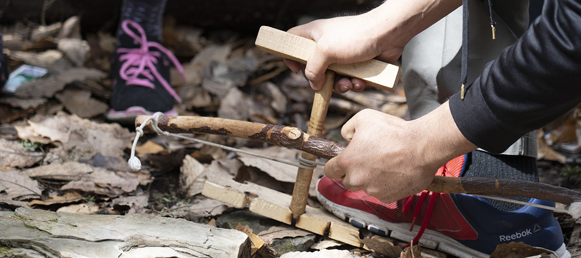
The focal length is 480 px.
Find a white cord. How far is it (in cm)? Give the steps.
Pixel: (155, 119)
Edge pixels: (136, 136), (324, 164)
Size in pixels = √((324 - 136)² + (164 - 136)²) = 190 px
Actual size ≈ 21.3 cm
Distance = focal length · actual size / size in pixels = 480 · 21.3 / 190 = 53.8 cm
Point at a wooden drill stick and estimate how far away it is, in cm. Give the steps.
Pixel: (315, 132)
Edge pixels: (295, 218), (330, 70)
Size in pixels = √((330 - 295)² + (218 - 70)²) = 152 px
Actual size ≈ 17.1 cm
Distance = focal length · actual size / size in pixels = 480 · 17.1 / 152 = 54.0 cm
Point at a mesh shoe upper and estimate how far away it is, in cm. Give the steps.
Pixel: (450, 215)
Edge pixels: (319, 196), (561, 234)
Size in pixels = √((561 - 319)² + (234 - 196)²) = 245 px
Actual size ≈ 27.1 cm
Distance = focal length · actual size / size in pixels = 480 · 27.1 / 245 = 53.1 cm
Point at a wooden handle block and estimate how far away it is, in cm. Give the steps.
Pixel: (307, 47)
Edge pixels: (257, 36), (396, 81)
Size in pixels = √((396 - 257)² + (81 - 36)²) = 146 px
Actual size ≈ 16.1 cm
Distance = focal length · actual size / size in pixels = 480 · 16.1 / 146 = 52.9 cm
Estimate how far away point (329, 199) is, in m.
0.600
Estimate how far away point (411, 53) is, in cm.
61.7
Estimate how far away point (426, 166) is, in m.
0.435
